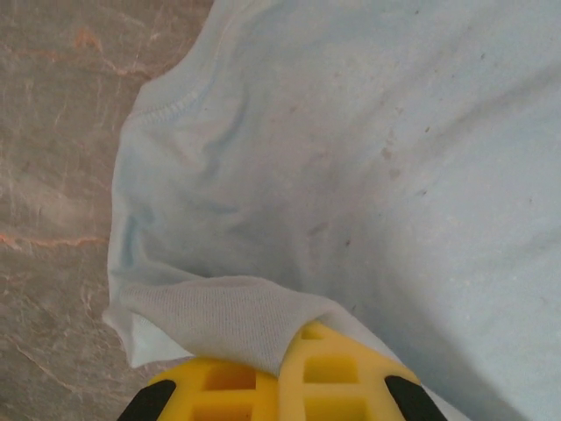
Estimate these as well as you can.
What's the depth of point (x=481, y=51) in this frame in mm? That's 208 millimeters.
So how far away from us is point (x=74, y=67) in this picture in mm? Its depth is about 223 millimeters.
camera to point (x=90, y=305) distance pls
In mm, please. The camera is 244 millimeters from point (x=90, y=305).
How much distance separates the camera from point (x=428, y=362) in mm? About 235 millimeters.
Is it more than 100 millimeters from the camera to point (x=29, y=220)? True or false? true
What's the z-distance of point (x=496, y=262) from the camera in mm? It's roughly 223 millimeters from the lens.
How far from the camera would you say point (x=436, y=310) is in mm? Looks like 230 millimeters.
